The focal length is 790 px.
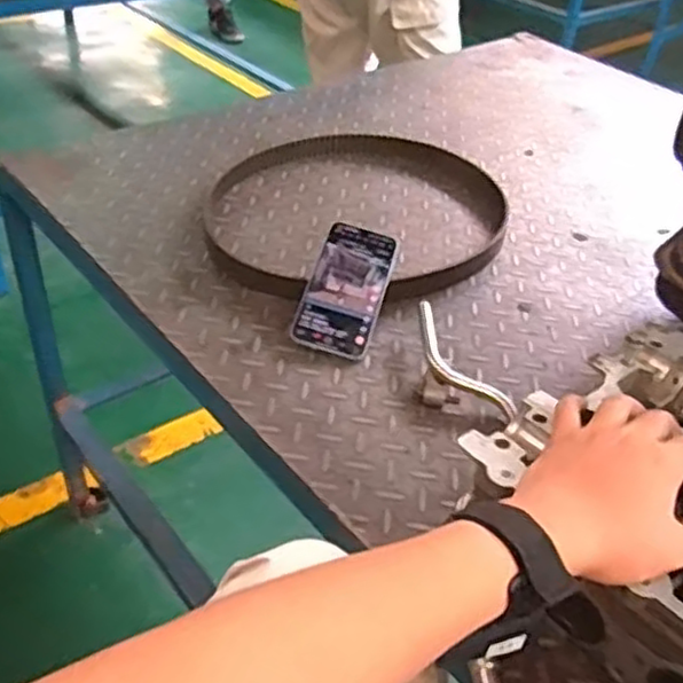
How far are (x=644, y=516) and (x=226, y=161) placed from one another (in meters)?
0.74

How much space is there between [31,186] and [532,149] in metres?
0.68

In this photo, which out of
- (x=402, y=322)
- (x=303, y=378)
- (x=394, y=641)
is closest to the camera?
(x=394, y=641)

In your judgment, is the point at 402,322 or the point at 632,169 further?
the point at 632,169

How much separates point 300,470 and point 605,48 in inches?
95.97

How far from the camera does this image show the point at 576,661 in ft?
1.78

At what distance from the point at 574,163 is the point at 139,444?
0.93m

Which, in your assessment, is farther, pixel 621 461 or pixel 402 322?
pixel 402 322

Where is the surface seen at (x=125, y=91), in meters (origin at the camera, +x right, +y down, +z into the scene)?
(-0.740, -0.859, 2.692)

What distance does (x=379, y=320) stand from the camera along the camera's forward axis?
0.81 metres

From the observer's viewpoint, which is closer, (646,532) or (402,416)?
(646,532)

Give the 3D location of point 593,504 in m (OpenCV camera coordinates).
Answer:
(0.138, 0.089, 0.434)

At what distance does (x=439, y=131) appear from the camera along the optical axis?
114.4cm

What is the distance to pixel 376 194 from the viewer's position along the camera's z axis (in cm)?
100.1

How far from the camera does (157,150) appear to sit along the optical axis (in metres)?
1.04

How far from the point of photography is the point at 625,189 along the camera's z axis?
1.04 metres

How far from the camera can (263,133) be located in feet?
3.55

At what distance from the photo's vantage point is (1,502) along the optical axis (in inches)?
54.84

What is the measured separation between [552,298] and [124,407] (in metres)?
0.92

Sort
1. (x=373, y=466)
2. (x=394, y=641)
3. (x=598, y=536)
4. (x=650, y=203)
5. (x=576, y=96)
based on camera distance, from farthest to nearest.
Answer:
(x=576, y=96) > (x=650, y=203) > (x=373, y=466) > (x=598, y=536) > (x=394, y=641)

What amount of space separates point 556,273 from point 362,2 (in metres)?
0.82

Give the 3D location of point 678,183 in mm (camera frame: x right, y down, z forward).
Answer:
(457, -213, 1054)

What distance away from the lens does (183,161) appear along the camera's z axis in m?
1.01
